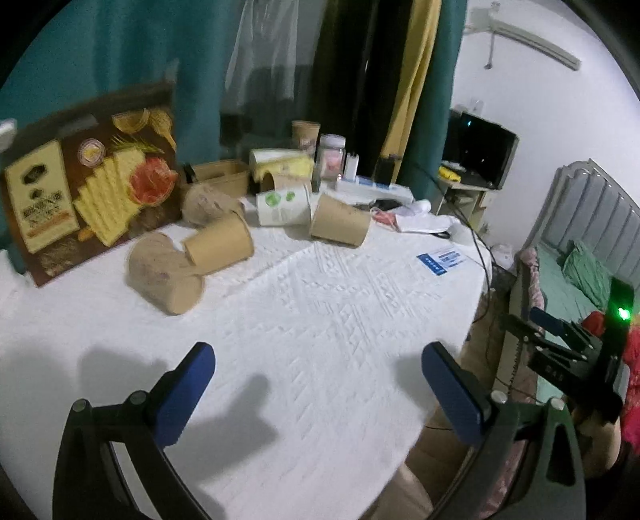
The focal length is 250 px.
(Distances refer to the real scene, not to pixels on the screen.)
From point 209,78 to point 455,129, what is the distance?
159.1cm

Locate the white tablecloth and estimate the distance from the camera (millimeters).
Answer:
(320, 320), 273 millimeters

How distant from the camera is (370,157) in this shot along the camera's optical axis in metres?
0.985

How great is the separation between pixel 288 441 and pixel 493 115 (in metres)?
2.194

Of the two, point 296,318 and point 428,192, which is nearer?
point 296,318

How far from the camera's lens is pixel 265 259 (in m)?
0.343

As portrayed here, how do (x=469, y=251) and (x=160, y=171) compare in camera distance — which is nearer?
(x=160, y=171)

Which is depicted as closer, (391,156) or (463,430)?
(463,430)

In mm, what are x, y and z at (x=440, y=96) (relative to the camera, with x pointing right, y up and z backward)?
(503, 721, -715)

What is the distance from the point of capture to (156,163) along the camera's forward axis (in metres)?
0.303

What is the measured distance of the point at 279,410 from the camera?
189 millimetres

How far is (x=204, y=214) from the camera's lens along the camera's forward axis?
1.140ft

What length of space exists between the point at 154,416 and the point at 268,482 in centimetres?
14.4

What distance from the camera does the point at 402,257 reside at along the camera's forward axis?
1.280ft

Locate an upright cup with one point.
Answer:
[306,132]

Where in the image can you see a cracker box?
(88,180)

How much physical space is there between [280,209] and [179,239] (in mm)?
174

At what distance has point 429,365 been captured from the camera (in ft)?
0.321

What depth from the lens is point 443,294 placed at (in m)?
0.335

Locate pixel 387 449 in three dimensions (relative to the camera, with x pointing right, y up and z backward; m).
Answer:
(0.062, -0.155, -0.169)
